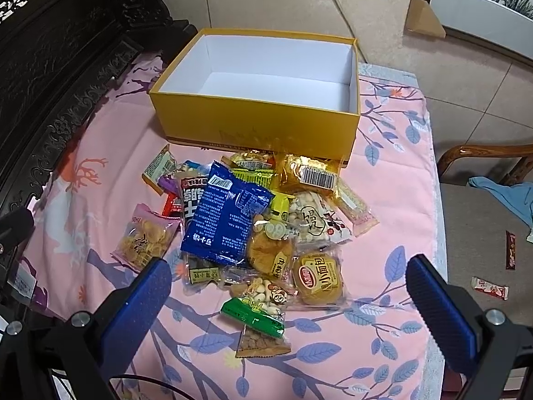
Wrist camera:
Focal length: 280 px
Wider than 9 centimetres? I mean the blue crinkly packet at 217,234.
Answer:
No
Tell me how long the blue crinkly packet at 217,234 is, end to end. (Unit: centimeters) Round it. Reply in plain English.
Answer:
around 11 centimetres
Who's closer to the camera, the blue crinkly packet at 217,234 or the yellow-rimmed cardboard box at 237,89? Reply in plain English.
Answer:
The blue crinkly packet.
